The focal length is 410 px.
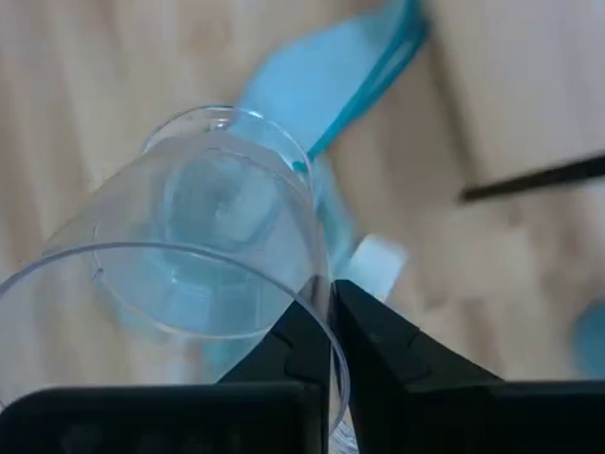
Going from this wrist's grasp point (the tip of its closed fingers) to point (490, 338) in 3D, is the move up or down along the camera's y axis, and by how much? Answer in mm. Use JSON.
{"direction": "down", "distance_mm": 65}

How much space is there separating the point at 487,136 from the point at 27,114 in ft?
1.096

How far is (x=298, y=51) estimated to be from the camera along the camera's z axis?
0.991ft

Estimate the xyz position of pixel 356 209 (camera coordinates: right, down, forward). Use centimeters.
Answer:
(4.0, -1.3, 30.8)

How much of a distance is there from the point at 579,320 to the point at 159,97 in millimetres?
359

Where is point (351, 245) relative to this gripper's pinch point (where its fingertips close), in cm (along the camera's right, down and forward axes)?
(2.6, -0.5, 19.7)

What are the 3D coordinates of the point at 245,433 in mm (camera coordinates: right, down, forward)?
(-5, 18, 36)

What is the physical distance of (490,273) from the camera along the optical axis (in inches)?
12.10

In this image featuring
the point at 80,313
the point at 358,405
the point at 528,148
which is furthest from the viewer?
the point at 80,313

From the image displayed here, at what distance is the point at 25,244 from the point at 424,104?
1.046 ft

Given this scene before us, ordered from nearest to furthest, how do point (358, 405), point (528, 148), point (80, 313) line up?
point (358, 405), point (528, 148), point (80, 313)

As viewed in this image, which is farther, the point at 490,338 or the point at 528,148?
the point at 490,338

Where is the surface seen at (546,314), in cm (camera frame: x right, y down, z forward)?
(18.3, 6.6, 30.6)

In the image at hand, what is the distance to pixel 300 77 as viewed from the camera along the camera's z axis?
0.968 feet

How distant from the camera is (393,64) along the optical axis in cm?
30.7

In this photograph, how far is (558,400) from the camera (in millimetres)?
36

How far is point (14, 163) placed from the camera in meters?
0.307

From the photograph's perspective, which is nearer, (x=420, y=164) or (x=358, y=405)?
(x=358, y=405)

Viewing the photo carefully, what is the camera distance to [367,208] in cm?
30.8

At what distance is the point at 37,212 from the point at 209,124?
0.146m

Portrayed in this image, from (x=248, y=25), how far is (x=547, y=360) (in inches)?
13.35

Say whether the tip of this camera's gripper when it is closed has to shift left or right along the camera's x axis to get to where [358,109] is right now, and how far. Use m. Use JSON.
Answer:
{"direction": "right", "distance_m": 0.031}

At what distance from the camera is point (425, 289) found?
30.6 centimetres

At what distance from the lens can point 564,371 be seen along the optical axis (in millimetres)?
304

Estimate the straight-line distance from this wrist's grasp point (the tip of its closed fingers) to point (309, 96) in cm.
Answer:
21.3

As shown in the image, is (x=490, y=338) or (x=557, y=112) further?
(x=490, y=338)

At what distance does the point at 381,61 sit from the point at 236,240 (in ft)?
0.724
